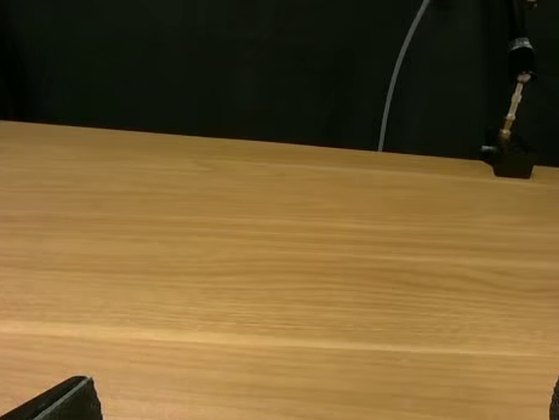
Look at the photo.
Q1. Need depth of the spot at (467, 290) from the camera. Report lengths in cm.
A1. around 36.5 centimetres

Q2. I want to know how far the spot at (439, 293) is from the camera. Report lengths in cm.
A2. around 36.0 centimetres

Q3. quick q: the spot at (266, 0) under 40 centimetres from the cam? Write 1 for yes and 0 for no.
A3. 0

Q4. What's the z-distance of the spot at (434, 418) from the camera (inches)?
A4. around 10.2 inches

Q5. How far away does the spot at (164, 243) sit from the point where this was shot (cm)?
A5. around 40.0 centimetres

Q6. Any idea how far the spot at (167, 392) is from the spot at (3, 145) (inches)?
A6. around 16.3 inches

